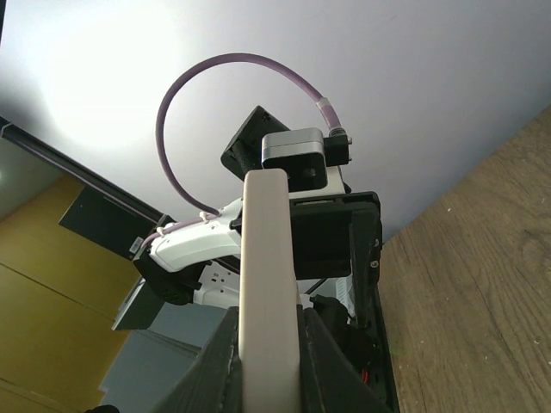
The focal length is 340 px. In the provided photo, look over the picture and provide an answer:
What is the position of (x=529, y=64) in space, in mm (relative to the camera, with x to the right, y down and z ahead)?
(462, -256, 601)

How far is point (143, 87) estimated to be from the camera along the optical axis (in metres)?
0.70

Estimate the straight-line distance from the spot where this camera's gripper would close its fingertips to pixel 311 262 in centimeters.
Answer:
19.2

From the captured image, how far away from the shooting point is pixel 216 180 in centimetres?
81.1

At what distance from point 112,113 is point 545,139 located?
82.8cm

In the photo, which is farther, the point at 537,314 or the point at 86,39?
the point at 86,39

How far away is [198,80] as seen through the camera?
2.235 ft

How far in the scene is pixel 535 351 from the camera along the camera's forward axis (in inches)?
15.05

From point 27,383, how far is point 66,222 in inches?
104.94

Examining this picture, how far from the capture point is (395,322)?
1.969 ft

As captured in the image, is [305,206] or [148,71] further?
[148,71]

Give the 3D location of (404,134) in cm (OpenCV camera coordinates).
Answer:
(27.1, -15.0, 69.7)

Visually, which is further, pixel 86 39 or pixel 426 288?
pixel 86 39

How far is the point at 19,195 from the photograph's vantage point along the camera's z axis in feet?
10.77

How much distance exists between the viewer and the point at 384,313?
0.64 m

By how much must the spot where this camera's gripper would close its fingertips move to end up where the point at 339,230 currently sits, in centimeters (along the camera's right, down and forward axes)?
(5.0, -1.6, 16.7)

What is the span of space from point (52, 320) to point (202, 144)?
10.390 ft

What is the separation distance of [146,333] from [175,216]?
117.59 inches

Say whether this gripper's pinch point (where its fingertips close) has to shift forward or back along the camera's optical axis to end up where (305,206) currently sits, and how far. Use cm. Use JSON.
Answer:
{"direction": "forward", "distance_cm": 16.9}

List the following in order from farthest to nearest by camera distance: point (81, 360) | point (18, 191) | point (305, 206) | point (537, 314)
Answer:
1. point (18, 191)
2. point (81, 360)
3. point (537, 314)
4. point (305, 206)

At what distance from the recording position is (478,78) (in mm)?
623

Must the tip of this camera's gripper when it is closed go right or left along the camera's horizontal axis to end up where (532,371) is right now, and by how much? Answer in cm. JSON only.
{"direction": "right", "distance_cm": 28.9}

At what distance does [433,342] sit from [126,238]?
2.791 feet

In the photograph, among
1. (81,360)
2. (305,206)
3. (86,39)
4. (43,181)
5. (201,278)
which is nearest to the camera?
(305,206)

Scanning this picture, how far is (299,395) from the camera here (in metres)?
0.06

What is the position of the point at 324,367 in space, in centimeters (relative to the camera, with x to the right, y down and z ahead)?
(1.0, 3.1, 6.4)

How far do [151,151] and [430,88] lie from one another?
612 mm
